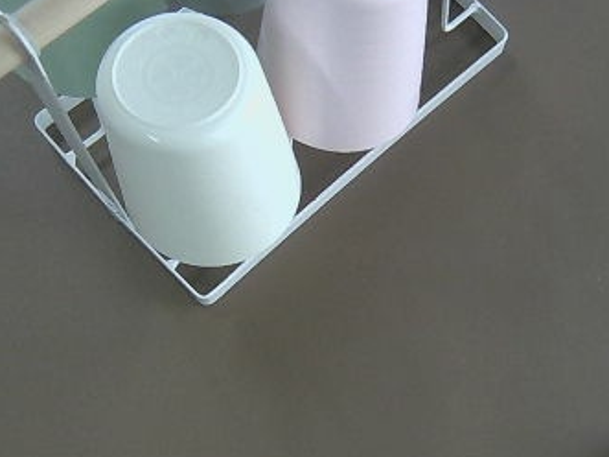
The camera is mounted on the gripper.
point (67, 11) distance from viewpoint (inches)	12.0
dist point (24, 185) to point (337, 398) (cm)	19.7
